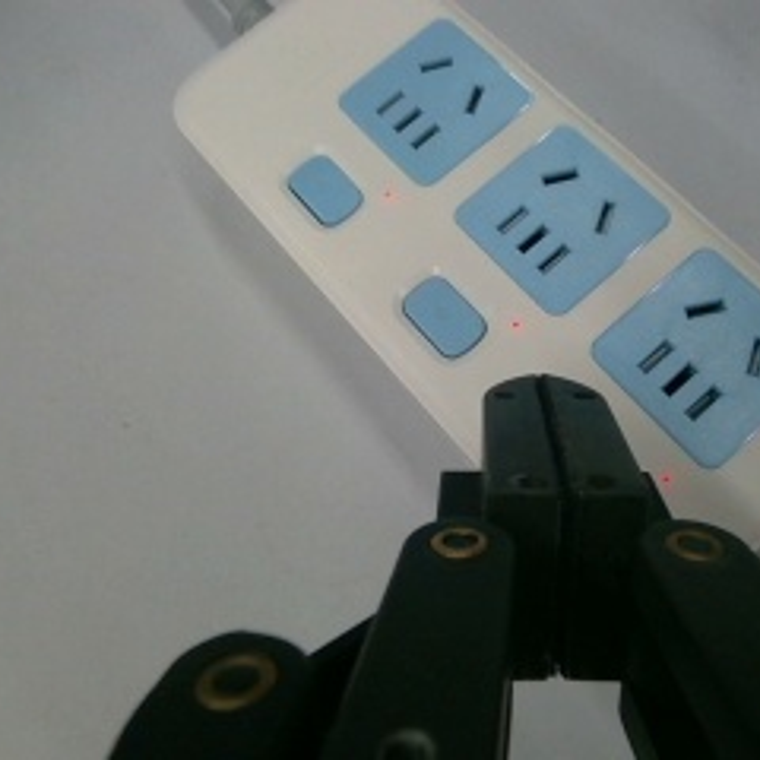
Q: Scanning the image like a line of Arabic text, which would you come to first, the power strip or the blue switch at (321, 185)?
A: the power strip
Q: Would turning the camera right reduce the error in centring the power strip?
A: yes
